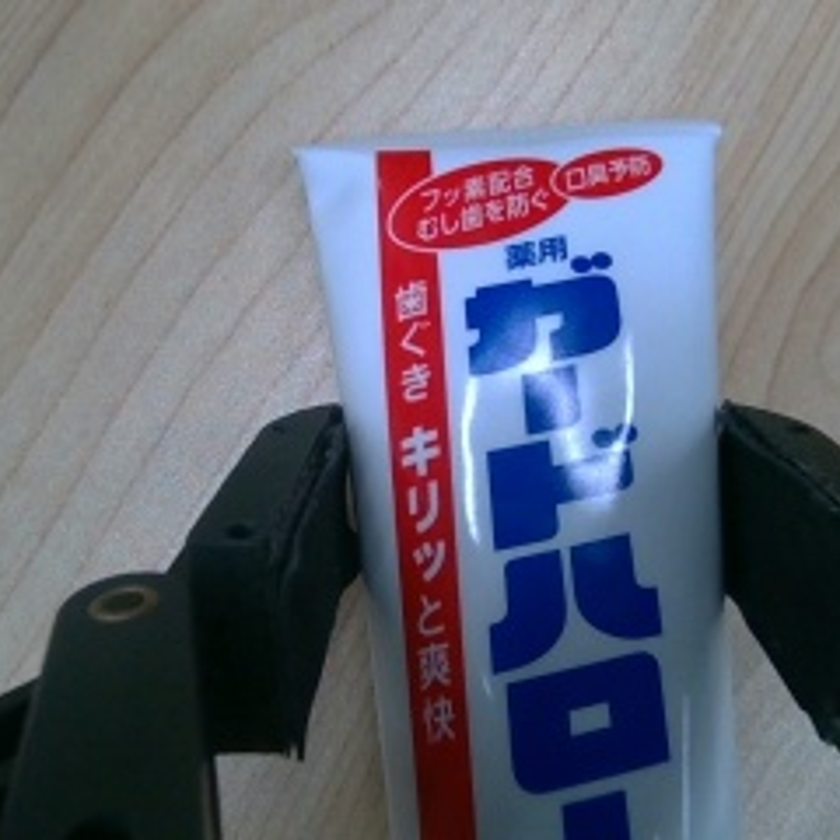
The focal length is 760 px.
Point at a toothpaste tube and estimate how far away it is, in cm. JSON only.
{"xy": [516, 246], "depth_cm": 9.8}
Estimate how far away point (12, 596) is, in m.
0.112
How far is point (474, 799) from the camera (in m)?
0.083
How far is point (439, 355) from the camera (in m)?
0.095
